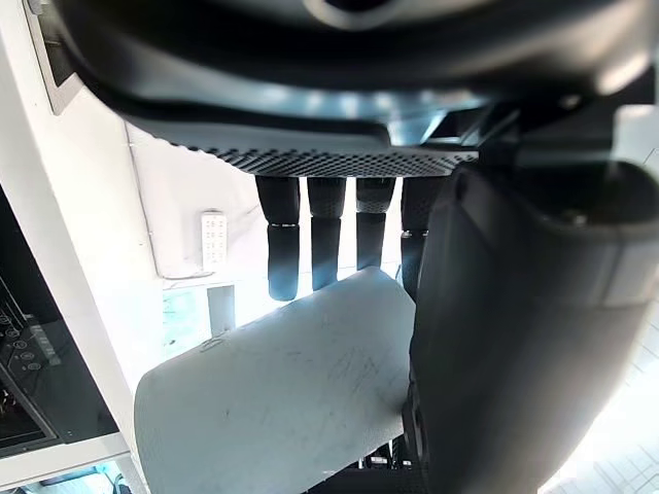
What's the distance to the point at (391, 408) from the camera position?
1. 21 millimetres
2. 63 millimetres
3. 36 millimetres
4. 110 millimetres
4

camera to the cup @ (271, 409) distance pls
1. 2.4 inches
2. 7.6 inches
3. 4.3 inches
3

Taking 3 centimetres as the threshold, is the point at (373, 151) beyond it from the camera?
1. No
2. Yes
2

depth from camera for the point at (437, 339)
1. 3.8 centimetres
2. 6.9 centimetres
2

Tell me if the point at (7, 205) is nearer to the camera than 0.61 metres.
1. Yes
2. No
1

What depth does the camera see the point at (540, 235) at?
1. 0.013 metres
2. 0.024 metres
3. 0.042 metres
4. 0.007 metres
3

